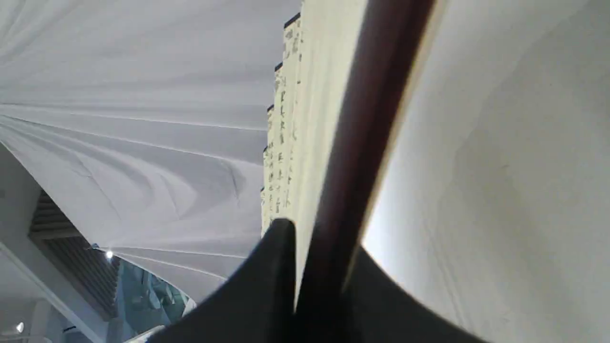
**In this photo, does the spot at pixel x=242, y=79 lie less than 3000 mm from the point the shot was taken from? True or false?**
True.

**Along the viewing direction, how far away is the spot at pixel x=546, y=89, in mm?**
221 mm.

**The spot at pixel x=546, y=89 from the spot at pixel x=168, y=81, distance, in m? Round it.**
1.20 m.

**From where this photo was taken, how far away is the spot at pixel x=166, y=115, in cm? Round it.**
140 cm.

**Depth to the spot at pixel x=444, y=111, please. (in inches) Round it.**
13 in.

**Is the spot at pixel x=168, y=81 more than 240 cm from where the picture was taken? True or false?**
False.

